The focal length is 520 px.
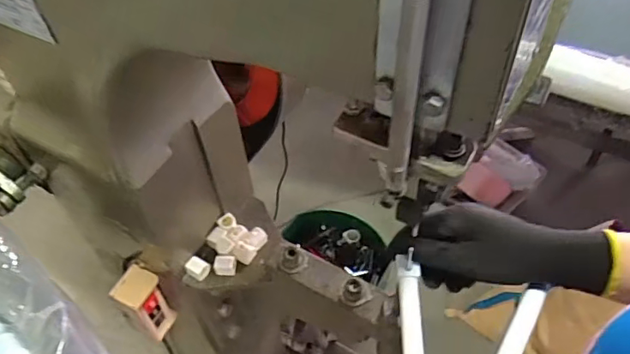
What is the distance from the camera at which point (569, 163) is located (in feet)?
6.335

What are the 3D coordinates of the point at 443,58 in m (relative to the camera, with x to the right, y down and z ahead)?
(0.057, -0.053, 0.231)

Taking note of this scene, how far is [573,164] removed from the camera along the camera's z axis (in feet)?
6.367

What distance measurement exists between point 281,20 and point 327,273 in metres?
0.333

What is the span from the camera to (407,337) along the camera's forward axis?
459 mm

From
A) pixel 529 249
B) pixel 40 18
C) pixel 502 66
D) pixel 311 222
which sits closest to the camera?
pixel 502 66

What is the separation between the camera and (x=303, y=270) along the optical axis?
0.595 m

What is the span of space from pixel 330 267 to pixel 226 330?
260 millimetres

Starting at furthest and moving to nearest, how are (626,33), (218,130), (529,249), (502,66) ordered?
(626,33)
(218,130)
(529,249)
(502,66)

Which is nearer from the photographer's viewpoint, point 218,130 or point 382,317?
point 382,317

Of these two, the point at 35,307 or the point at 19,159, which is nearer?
the point at 35,307

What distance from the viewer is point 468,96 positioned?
0.795ft

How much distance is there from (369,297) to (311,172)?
1.332 m

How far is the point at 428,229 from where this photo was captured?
1.514ft

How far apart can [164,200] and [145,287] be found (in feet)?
0.373

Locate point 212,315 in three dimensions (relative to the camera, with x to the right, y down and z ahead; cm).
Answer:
(-14.5, 19.5, 72.4)

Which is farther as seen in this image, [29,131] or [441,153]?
[29,131]

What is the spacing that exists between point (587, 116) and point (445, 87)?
0.798 metres

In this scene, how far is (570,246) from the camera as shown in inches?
16.68

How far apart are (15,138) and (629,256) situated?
61.0 cm

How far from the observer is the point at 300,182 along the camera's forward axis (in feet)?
6.268

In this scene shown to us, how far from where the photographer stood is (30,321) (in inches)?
15.83

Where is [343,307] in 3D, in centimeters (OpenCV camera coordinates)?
(3.1, 14.3, 57.5)
